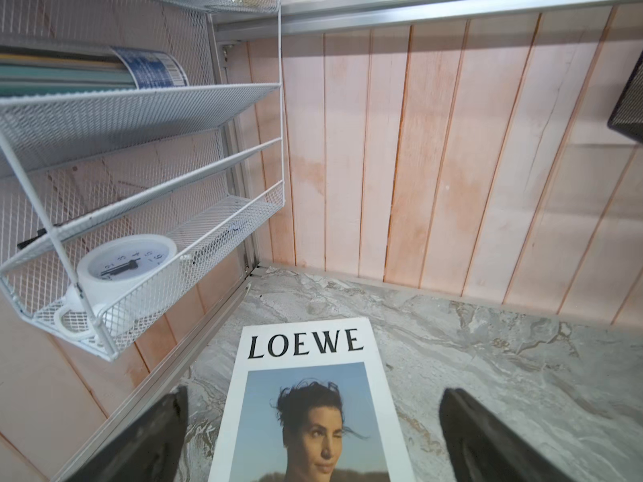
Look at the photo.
dist the magazine at (311, 401) to pixel (224, 16) (meters)	0.468
the magazine at (311, 401) distance from viewpoint (meters)	0.270
pixel (224, 16) minus pixel (434, 404) depth (meters)	0.069
depth to pixel (475, 377) (meters)	0.330
pixel (103, 443) distance from viewpoint (meters)	0.314
pixel (434, 404)–pixel (378, 383) distance (meters)	0.079
